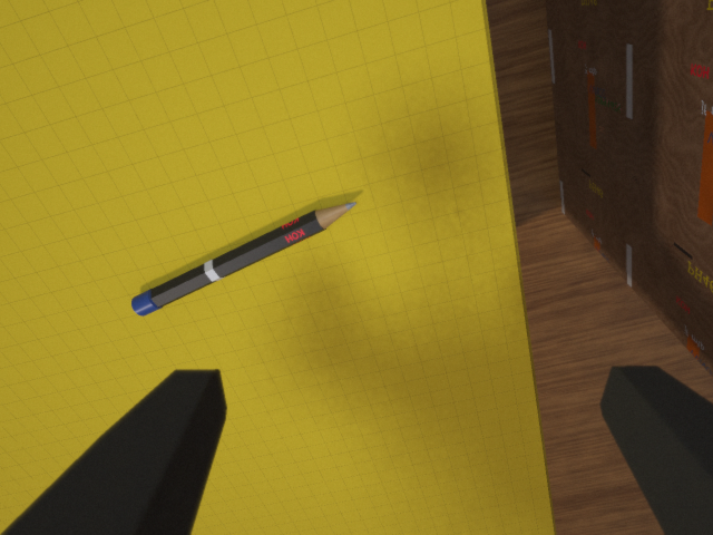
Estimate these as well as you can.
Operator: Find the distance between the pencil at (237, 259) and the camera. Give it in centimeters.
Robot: Roughly 21.3 centimeters.
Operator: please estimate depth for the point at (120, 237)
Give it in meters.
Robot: 0.219 meters.
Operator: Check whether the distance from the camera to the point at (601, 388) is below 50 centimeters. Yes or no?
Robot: No.
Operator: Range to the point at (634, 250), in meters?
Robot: The depth is 0.651 meters.
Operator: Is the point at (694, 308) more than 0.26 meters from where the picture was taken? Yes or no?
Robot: Yes.
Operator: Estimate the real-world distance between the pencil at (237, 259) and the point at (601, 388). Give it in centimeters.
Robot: That's roughly 123.2 centimeters.
